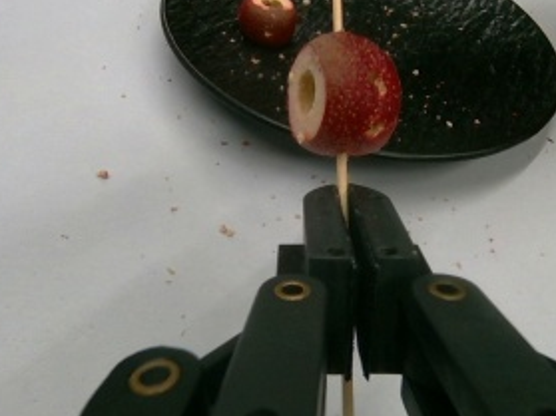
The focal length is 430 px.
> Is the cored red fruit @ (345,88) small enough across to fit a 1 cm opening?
No.
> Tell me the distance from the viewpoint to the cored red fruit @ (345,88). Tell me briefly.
Approximately 8.2 cm.
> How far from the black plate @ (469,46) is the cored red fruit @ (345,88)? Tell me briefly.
Looks like 19.6 cm.
